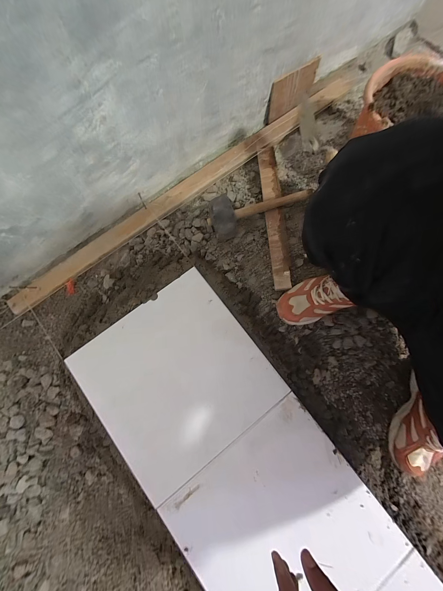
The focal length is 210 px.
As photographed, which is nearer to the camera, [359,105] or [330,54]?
[330,54]

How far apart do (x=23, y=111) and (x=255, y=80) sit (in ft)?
1.875

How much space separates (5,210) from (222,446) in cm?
71.3

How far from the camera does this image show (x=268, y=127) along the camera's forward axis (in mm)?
690

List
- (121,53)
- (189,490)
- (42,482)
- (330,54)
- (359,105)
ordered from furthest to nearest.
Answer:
(359,105) → (330,54) → (42,482) → (189,490) → (121,53)

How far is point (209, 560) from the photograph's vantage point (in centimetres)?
44.3

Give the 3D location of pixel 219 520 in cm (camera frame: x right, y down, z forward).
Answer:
(-0.4, 49.1, 45.3)

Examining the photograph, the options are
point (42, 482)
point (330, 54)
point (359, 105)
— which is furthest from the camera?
point (359, 105)

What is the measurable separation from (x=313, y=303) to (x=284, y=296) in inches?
2.97

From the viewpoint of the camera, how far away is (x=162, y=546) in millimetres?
477

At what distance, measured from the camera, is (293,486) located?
475mm

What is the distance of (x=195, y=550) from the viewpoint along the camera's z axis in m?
0.447

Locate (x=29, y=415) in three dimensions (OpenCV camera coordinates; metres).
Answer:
(-0.506, 0.315, 0.548)

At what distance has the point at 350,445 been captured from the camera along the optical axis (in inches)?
20.58

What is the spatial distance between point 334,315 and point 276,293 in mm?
173

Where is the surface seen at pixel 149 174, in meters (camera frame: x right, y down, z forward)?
(-0.210, -0.354, 0.605)

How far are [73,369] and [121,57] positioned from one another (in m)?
0.649

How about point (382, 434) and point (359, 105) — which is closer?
point (382, 434)

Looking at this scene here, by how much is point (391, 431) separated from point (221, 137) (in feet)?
3.172

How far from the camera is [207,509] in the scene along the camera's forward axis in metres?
0.459

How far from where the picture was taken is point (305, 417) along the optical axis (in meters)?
0.496

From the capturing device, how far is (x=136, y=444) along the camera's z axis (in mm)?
484

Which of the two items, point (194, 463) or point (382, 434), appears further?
point (382, 434)
